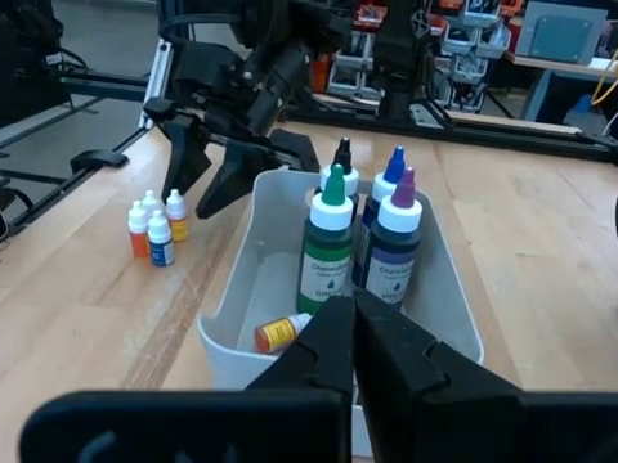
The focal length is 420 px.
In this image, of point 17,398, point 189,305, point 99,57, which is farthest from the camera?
point 99,57

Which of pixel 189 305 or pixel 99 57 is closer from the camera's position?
pixel 189 305

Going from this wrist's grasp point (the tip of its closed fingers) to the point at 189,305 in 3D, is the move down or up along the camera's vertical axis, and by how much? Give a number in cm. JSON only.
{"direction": "down", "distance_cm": 3.8}

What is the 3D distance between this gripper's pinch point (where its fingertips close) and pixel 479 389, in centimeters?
5.3

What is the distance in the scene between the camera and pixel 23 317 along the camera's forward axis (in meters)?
0.292

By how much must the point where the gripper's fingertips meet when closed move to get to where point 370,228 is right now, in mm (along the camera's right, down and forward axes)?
(31, -21, 178)

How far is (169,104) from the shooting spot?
39.6cm

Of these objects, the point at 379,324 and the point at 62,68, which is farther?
the point at 62,68

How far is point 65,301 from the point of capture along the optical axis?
12.15 inches

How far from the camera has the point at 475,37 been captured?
2006mm

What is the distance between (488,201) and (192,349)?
39.9 cm

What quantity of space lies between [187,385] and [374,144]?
473mm

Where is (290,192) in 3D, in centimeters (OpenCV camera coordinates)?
(-1.6, -3.3, 35.3)

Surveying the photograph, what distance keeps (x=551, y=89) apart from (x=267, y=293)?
2.526 metres

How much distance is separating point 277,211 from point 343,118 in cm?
37.4

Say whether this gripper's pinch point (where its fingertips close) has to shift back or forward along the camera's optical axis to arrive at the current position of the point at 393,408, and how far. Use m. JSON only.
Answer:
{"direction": "back", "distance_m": 0.040}

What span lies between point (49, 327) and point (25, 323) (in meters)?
0.018

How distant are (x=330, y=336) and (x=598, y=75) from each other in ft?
8.148

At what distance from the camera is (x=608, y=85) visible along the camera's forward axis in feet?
6.884

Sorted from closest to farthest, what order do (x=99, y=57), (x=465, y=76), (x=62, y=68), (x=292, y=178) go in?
1. (x=292, y=178)
2. (x=62, y=68)
3. (x=465, y=76)
4. (x=99, y=57)

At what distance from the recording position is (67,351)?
27.2 centimetres

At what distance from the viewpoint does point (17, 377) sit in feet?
0.829

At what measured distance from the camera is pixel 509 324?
1.098 ft

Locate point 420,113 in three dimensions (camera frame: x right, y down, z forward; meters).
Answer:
(0.186, -0.197, 0.693)

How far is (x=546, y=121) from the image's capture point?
2.390 m

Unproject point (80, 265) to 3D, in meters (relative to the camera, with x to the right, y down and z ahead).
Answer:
(-0.189, 0.028, 0.343)

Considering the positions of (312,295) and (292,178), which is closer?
(312,295)
